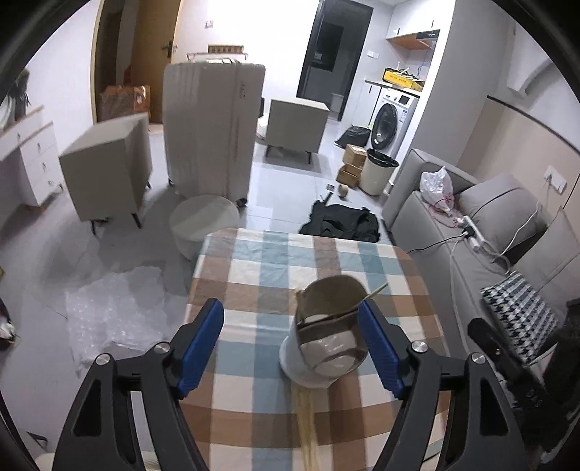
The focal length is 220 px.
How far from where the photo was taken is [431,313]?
1.563 feet

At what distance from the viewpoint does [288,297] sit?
1.462 feet

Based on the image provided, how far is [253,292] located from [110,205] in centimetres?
83.9

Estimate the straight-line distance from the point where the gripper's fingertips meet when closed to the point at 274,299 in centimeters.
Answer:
31.4

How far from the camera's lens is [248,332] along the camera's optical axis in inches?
14.83

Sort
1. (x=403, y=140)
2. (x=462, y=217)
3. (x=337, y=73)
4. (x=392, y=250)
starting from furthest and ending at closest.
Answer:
(x=337, y=73) → (x=403, y=140) → (x=462, y=217) → (x=392, y=250)

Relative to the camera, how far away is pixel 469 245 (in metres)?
0.736

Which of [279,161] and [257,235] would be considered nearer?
[257,235]

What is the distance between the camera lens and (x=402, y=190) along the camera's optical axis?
1.091m

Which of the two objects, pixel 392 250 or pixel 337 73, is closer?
pixel 392 250

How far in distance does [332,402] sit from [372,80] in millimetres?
3441

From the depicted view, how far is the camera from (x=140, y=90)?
139.0 centimetres

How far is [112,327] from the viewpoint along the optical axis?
21.14 inches

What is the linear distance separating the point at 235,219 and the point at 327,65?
13.509 ft

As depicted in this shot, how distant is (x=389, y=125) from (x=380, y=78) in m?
1.596

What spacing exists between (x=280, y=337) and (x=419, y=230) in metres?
0.846

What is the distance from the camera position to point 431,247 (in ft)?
2.635

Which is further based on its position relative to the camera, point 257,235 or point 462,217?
point 462,217

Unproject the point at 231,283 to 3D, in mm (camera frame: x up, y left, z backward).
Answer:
(-73, 117, -440)

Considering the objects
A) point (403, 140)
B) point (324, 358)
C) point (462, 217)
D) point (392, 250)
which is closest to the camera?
point (324, 358)

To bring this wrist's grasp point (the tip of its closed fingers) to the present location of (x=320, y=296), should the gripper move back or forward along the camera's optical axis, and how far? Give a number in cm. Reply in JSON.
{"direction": "forward", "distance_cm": 13.8}

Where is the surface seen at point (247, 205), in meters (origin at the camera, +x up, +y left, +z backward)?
(0.233, 0.231, -1.206)

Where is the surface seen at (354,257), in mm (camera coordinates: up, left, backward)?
(-25, -170, -565)

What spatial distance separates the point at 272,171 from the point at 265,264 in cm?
118.9

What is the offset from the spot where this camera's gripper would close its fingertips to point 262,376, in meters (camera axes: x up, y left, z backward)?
(-0.180, 0.044, -0.195)

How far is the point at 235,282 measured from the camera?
17.54 inches

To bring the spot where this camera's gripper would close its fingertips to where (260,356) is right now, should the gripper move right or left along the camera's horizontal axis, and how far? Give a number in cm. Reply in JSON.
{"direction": "left", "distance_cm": 4.9}
